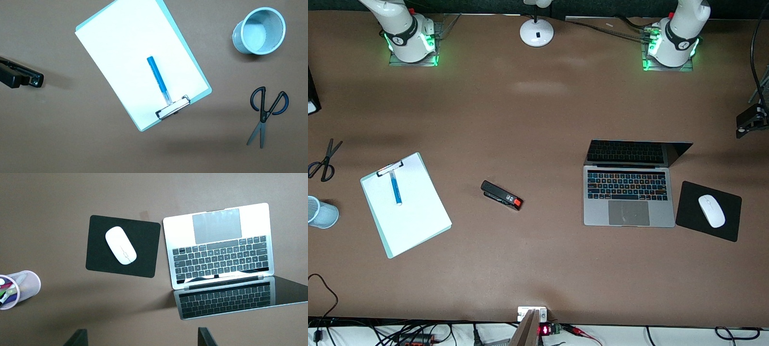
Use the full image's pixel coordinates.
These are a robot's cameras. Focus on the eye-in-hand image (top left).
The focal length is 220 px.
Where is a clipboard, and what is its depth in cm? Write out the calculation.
Position in the image: (123, 45)
Opposite edges: (111, 3), (175, 113)
Size in the image = √((175 - 111)² + (113 - 3)²) = 127 px
True size ≈ 31.1 cm
Distance from the camera = focal length × true size / size in the image = 220 × 31.1 / 127 = 53.9 cm
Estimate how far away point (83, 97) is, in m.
0.58
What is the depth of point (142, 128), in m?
0.59
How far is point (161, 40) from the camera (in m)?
0.54
